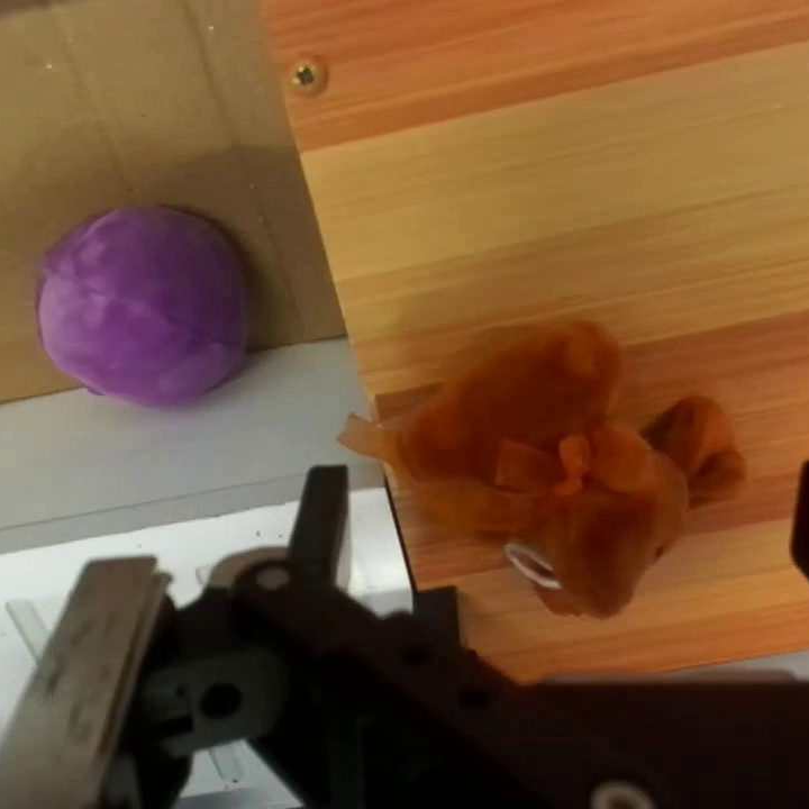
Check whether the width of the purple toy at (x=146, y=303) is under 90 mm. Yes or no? yes
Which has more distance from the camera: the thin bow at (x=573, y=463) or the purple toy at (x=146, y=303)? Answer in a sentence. Of the two, the purple toy at (x=146, y=303) and the thin bow at (x=573, y=463), the farther is the purple toy.
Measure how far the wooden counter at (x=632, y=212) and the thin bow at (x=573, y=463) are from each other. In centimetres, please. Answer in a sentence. From the wooden counter at (x=632, y=212) to the thin bow at (x=573, y=463) it is 5.8 cm.
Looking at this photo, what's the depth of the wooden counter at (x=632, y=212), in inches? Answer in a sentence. The camera sees the wooden counter at (x=632, y=212) at a depth of 7.3 in.
